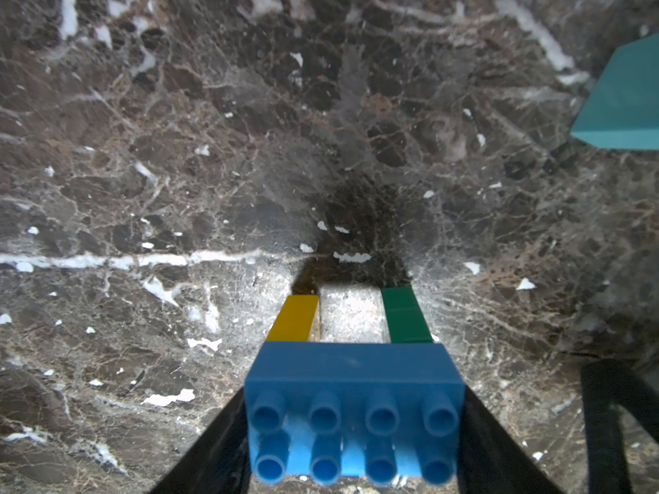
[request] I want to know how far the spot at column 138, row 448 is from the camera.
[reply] Around 7.3 in.
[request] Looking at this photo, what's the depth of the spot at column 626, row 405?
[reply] Looks like 3.7 in.
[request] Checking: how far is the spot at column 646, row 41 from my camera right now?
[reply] 3.4 in, roughly.
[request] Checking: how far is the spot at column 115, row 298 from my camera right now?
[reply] Approximately 5.9 in.
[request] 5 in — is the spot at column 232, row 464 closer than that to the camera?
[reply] yes
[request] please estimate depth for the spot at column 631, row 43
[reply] Approximately 3.6 in.
